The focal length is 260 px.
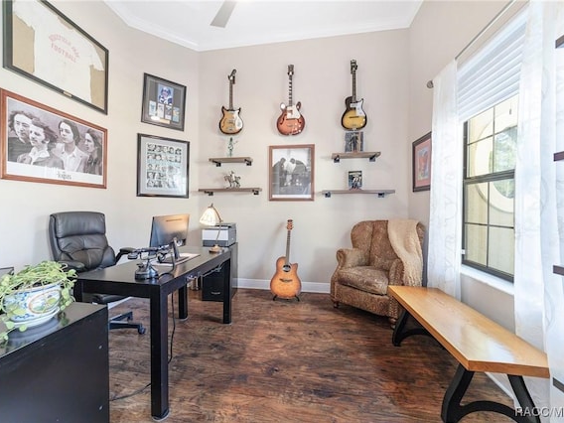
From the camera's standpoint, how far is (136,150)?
2996mm

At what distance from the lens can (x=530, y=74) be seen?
1.32 m

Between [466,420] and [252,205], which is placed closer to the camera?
[466,420]

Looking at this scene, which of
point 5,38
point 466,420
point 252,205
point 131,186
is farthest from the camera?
point 252,205

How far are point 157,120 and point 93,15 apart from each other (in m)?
1.10

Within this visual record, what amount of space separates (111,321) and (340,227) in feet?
8.52

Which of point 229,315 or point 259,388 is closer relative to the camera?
point 259,388

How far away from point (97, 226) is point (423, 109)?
3.44m

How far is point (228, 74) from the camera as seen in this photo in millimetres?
3488

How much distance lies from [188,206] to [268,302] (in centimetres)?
166

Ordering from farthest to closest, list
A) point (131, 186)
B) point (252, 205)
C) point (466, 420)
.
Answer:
point (252, 205)
point (131, 186)
point (466, 420)

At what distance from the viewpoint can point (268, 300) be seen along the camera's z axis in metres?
3.02

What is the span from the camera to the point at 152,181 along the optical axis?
3124 mm

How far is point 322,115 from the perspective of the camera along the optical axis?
11.0 ft

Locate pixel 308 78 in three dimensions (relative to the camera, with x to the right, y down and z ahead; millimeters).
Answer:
(333, -1716, 3369)

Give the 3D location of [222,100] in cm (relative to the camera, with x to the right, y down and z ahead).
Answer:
(-82, -151, 351)

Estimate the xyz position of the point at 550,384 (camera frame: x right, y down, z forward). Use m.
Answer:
(1.14, 0.74, 1.15)

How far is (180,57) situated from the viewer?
3.36m

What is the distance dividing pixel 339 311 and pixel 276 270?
834 mm

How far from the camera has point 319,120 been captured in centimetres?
335

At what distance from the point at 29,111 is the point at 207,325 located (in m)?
2.23

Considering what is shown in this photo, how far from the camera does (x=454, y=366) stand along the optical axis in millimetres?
1834
